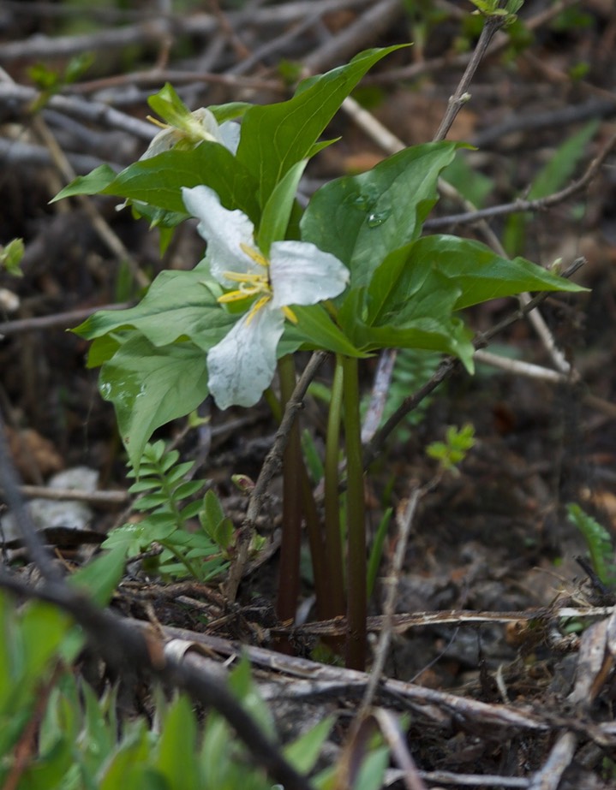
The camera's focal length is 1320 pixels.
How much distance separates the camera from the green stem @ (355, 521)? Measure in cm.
66.2

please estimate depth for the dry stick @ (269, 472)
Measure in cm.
65.8

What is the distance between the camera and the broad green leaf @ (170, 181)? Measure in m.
0.645

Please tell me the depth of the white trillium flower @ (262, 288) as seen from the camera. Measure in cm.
60.3

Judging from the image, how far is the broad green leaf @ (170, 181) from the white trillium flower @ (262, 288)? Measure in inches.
3.3

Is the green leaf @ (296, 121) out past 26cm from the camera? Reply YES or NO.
YES.

